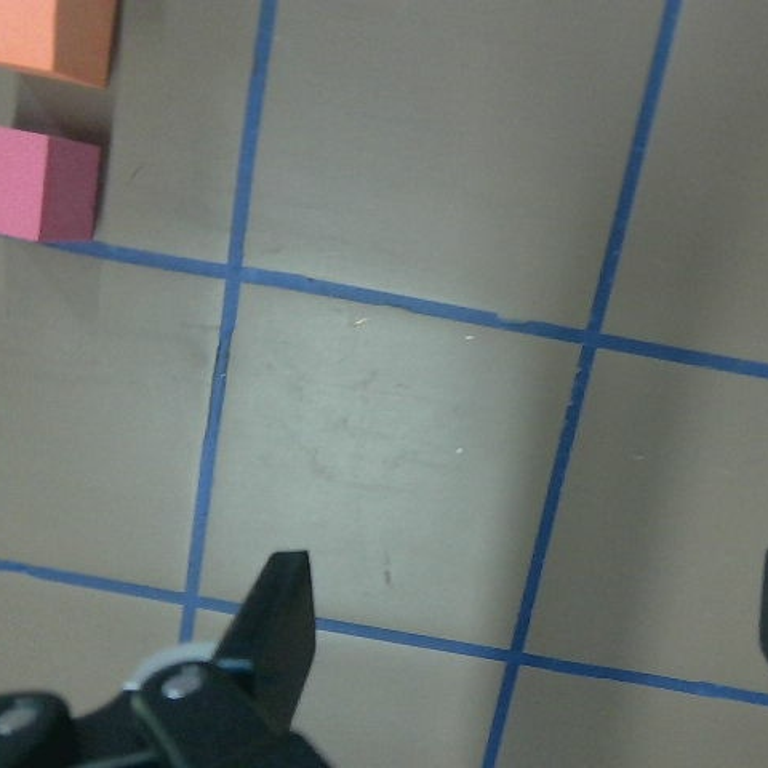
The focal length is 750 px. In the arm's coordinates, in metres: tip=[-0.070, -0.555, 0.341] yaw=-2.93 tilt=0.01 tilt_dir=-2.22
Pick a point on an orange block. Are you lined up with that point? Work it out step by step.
Orange block: pixel (55, 39)
Going straight down, the gripper lands at: (507, 337)
Gap right in the picture ~ -0.247 m
Gap up in the picture ~ 0.177 m
Picture right, in the arm's axes = (cos(yaw), sin(yaw)) = (cos(-2.93), sin(-2.93)) = (-0.978, -0.210)
Picture up, in the arm's axes = (-sin(yaw), cos(yaw)) = (0.210, -0.978)
Move = gap right * picture right + gap up * picture up = -0.247 * (-0.978, -0.210) + 0.177 * (0.210, -0.978) = (0.279, -0.121) m
Target = tip + move = (-0.070, -0.555) + (0.279, -0.121) = (0.209, -0.676) m
Length of the move = sqrt(0.279**2 + (-0.121)**2) = 0.304 m
Lined up (within 0.02 m)? 0.304 >= 0.02, so no
